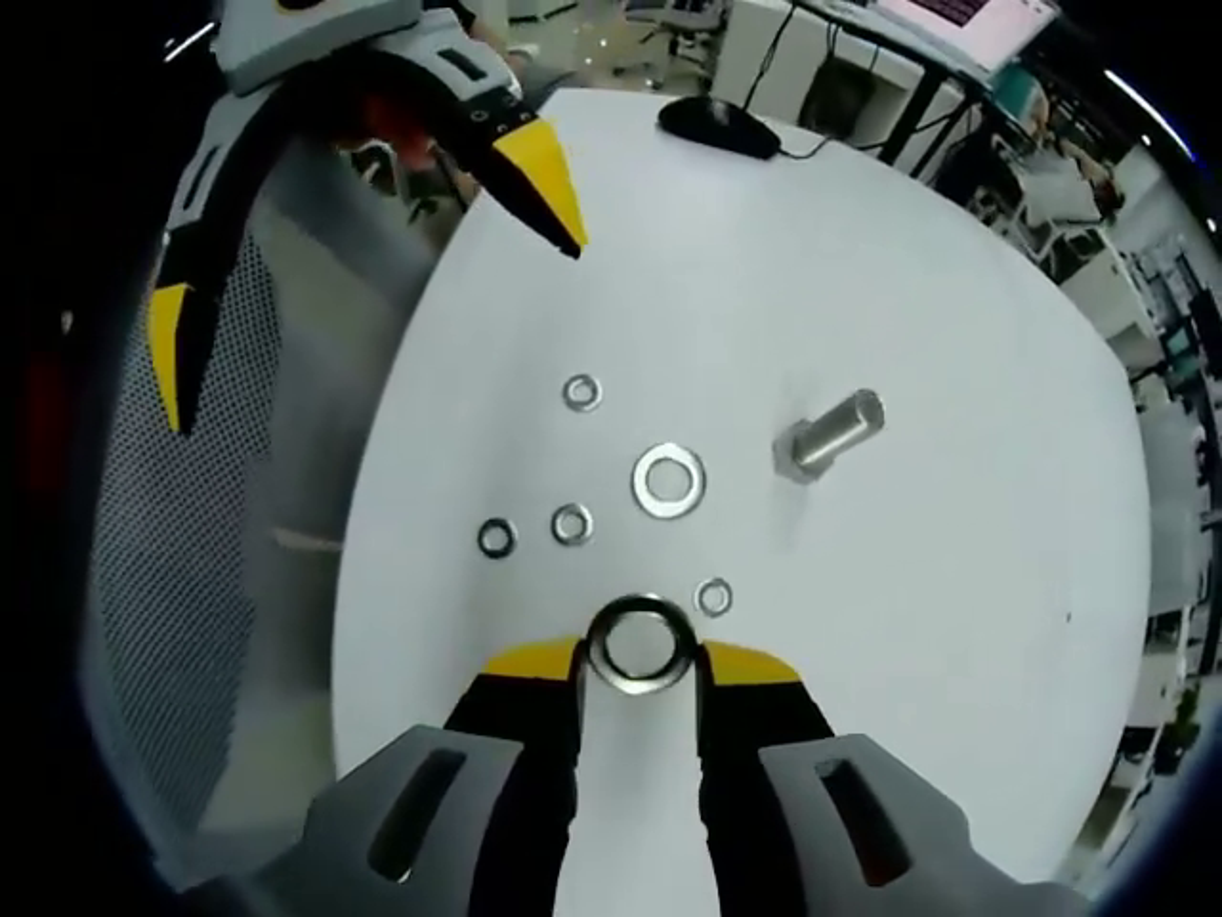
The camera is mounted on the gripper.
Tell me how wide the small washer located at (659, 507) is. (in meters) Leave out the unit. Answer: 0.036
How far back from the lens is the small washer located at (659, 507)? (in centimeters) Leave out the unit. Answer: 19.2
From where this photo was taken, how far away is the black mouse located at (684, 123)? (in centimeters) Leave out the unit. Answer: 25.6
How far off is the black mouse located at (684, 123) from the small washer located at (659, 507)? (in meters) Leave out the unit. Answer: 0.327
